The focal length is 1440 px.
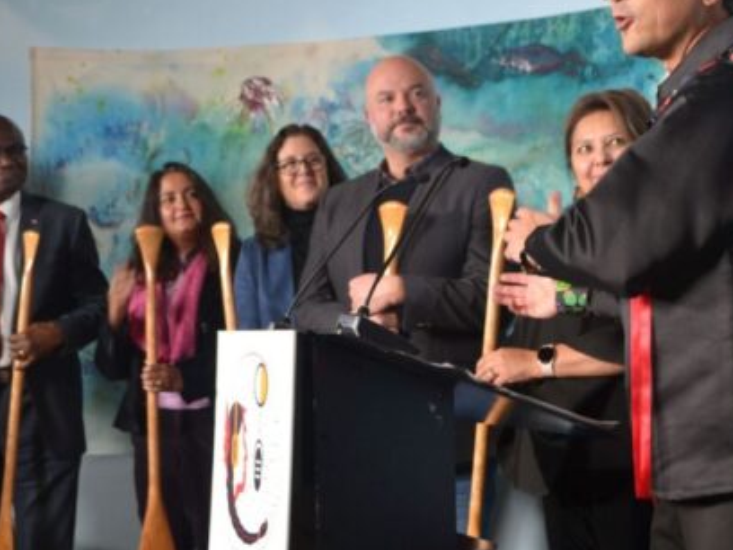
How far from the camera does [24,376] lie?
161 inches

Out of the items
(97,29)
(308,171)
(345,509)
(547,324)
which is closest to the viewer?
(345,509)

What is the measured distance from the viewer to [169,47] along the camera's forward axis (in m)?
5.13

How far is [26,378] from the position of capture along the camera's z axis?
411cm

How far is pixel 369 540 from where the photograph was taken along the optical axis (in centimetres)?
178

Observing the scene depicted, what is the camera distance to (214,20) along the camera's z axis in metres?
5.08

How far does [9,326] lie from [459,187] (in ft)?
5.07

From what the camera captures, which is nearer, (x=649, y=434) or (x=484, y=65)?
(x=649, y=434)

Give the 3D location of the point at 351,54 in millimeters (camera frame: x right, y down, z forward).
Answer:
(-51, -732, 4774)

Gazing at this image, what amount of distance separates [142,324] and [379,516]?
2.65m

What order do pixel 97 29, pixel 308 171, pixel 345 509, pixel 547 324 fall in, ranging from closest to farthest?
1. pixel 345 509
2. pixel 547 324
3. pixel 308 171
4. pixel 97 29

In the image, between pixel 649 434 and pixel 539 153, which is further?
pixel 539 153

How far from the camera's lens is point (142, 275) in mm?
4403

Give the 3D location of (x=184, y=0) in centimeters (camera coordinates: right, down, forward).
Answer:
(-65, -98, 513)

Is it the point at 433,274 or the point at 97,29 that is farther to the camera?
the point at 97,29

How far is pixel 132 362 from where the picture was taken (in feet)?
14.5

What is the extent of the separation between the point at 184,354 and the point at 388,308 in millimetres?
1228

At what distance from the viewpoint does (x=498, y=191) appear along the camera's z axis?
3056mm

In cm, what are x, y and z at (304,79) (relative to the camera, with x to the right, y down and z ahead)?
(-21, -66, 485)

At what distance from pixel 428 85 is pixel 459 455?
97 cm

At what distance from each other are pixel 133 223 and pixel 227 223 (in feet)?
3.54

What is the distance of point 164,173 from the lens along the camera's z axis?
445cm

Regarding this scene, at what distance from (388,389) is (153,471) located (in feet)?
7.64
